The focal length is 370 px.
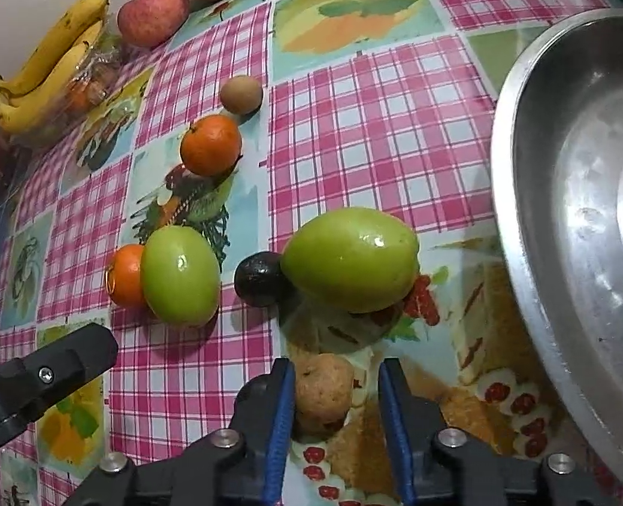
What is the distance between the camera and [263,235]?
18.1 cm

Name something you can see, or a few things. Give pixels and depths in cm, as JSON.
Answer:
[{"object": "large green fruit", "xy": [351, 258], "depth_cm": 12.2}, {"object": "dark plum", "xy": [261, 277], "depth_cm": 14.9}, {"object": "steel pan", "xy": [562, 318], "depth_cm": 9.8}, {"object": "small brown fruit", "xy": [323, 391], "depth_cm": 12.1}]

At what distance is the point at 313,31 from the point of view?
0.730 feet

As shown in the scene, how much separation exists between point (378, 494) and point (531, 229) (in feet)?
0.374

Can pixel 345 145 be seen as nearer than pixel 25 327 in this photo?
Yes

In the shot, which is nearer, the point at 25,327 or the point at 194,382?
the point at 194,382

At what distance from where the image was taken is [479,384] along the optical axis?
0.120 meters

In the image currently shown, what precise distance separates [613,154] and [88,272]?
1.085ft

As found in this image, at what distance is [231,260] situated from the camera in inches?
7.27

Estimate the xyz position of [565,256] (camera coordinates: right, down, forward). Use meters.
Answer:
(0.096, 0.000, 0.116)

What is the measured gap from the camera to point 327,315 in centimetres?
15.4

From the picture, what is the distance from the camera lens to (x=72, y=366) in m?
0.098

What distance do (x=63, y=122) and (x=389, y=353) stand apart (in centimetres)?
43.7

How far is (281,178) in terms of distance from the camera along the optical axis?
0.617ft

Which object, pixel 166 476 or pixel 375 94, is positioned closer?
pixel 166 476

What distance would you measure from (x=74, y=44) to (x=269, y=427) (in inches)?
18.26

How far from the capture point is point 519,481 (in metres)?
0.059

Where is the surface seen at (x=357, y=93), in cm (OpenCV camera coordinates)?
(2.5, -8.9, 18.8)
